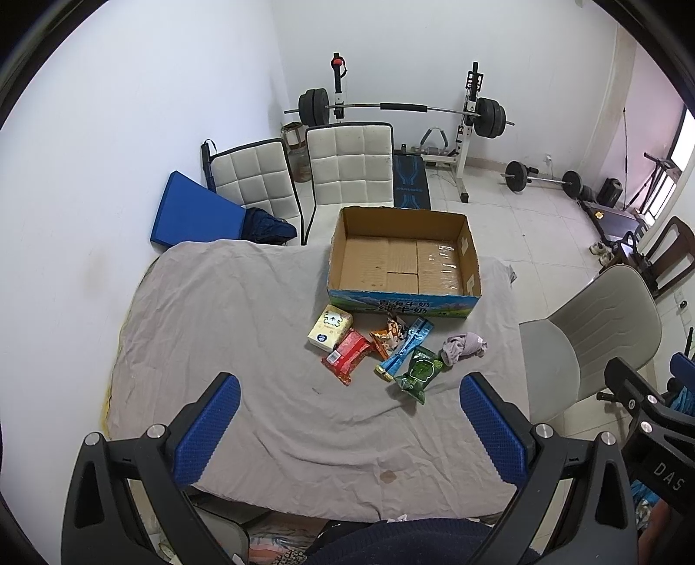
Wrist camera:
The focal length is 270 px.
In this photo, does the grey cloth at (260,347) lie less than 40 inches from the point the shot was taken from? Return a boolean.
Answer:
True
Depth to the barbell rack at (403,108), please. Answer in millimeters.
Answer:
1593 millimeters.
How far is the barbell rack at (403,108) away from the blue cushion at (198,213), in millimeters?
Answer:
1584 millimeters.
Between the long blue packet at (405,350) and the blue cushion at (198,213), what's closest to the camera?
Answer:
The long blue packet.
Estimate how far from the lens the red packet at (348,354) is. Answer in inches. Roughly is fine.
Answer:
22 inches.
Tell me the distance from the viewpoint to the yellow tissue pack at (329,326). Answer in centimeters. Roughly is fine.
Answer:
58 centimeters.
